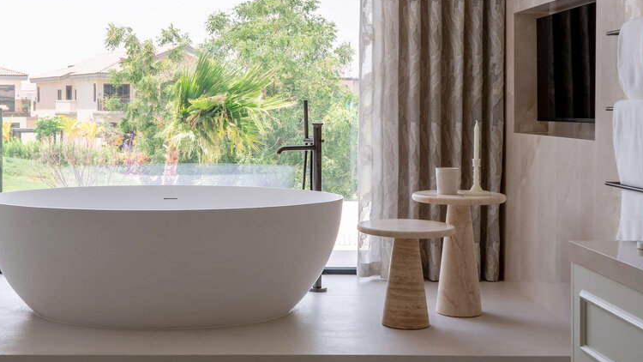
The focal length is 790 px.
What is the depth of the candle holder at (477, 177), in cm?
412.1
